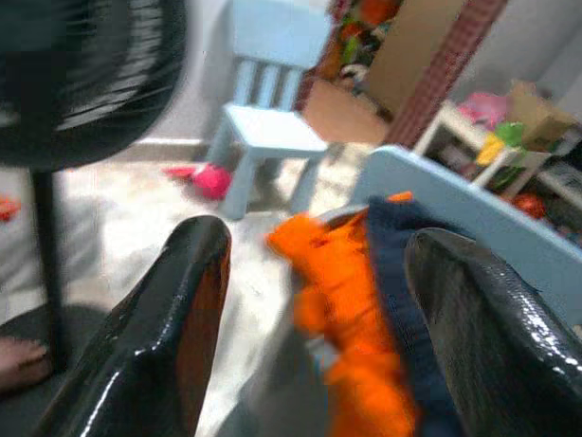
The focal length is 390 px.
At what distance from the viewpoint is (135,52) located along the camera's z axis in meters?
0.34

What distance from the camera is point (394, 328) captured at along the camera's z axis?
0.32m

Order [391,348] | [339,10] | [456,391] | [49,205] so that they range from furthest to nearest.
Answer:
[339,10] > [49,205] > [391,348] > [456,391]

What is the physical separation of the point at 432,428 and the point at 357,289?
123 mm

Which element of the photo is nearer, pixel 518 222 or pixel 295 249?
pixel 295 249

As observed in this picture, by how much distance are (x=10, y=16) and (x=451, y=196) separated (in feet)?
1.73

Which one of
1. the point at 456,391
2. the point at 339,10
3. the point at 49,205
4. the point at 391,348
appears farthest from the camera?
the point at 339,10

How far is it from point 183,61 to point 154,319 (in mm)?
352

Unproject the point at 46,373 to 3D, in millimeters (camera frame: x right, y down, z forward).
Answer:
(-493, 312, 773)

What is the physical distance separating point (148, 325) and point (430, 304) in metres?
0.06

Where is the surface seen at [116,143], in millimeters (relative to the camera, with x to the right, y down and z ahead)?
(-171, -73, 374)

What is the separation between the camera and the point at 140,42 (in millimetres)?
344

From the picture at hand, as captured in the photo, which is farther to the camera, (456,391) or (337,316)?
(337,316)

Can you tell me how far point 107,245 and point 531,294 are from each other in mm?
1128

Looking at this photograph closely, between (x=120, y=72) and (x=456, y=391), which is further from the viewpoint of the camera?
(x=120, y=72)

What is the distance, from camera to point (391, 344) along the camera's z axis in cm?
31.5

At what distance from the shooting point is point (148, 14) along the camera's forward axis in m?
0.34

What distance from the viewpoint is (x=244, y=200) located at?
1.29 meters

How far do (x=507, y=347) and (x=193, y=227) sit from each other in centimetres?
6.8

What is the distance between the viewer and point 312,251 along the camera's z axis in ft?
1.19

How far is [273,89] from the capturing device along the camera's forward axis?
4.594 ft

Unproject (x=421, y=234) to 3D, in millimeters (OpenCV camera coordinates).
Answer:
(34, 4, 98)

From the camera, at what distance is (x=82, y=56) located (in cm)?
32.5
